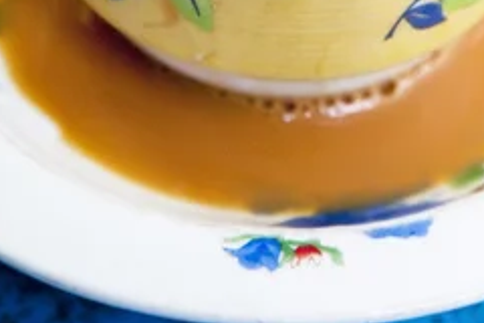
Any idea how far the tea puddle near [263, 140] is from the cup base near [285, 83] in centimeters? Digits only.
1.0
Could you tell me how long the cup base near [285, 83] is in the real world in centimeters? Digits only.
4.7
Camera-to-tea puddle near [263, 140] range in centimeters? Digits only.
34.9
